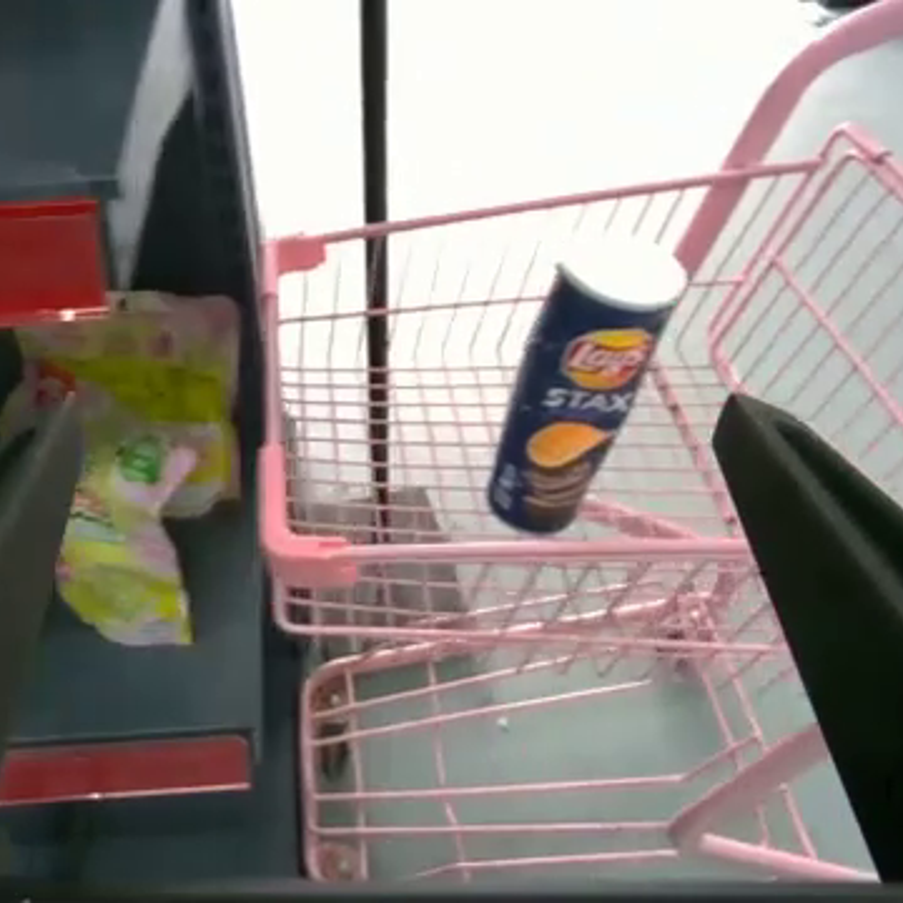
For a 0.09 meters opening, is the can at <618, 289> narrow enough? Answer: Yes.
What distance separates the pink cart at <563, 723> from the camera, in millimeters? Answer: 1016
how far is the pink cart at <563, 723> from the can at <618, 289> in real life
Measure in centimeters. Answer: 73.3
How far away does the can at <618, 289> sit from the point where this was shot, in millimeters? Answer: 436
